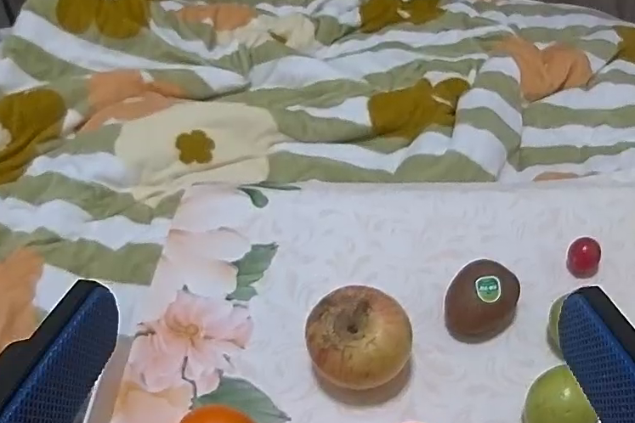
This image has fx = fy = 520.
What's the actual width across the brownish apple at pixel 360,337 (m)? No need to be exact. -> 0.07 m.
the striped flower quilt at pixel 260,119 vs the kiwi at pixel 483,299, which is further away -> The striped flower quilt.
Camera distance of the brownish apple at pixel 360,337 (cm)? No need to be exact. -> 32 cm.
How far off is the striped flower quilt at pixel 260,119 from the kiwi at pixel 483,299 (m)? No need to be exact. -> 0.60 m.
